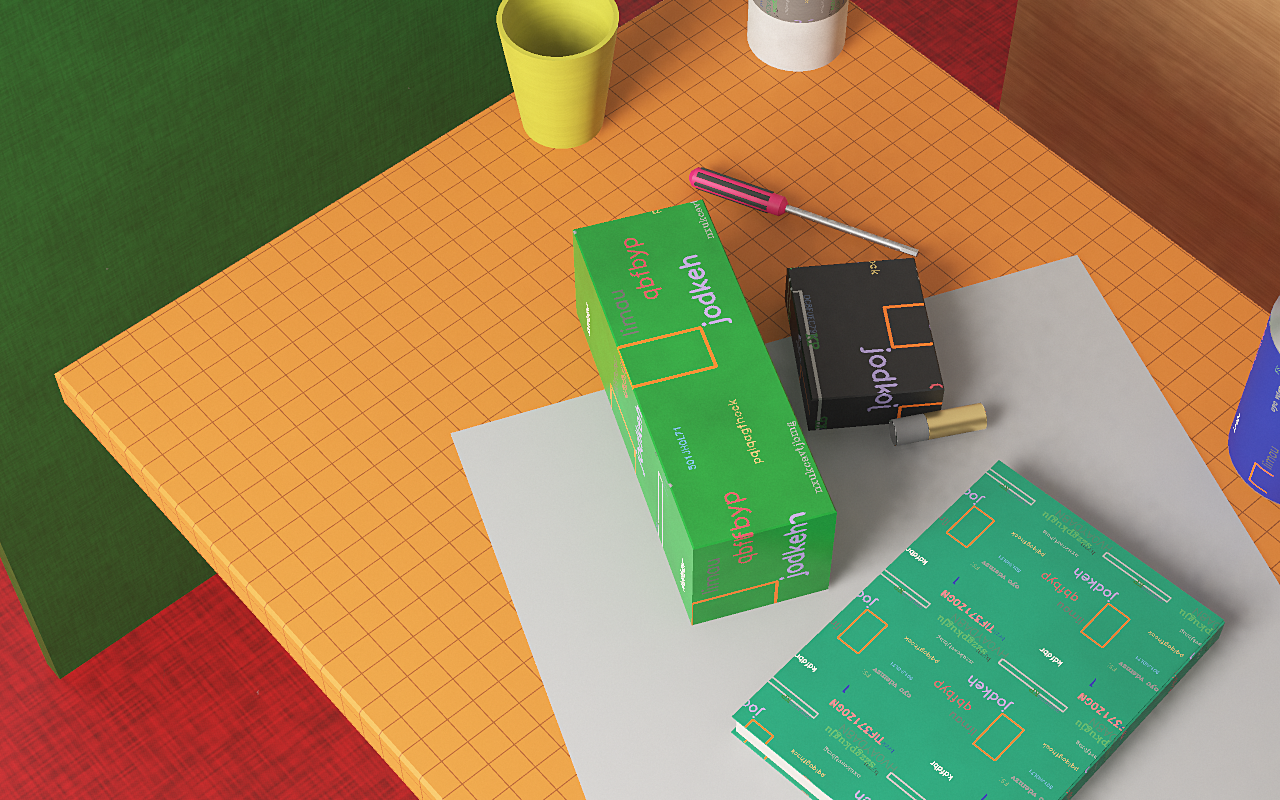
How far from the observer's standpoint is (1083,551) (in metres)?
1.122

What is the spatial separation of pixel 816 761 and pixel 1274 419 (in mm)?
289

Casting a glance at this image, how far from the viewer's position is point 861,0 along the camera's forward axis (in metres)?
2.302

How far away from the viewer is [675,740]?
107.9 cm

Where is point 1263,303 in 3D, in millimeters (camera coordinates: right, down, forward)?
(475, -74, 1702)

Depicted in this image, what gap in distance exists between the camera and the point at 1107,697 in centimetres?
107.3

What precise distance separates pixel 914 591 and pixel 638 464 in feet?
0.517

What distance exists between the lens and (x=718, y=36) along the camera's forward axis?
53.81 inches

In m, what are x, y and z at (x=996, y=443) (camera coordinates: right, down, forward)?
(0.189, 0.023, 1.183)

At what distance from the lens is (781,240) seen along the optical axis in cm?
126.9

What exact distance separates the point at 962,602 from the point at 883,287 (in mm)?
195

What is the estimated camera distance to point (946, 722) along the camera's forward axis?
1.065m

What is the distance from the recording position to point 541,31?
1.303 meters

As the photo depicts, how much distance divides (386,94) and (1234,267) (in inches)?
25.81

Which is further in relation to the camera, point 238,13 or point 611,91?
point 238,13

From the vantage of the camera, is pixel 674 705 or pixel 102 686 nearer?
pixel 674 705

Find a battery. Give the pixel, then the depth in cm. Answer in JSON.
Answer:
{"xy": [937, 424], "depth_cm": 117.4}
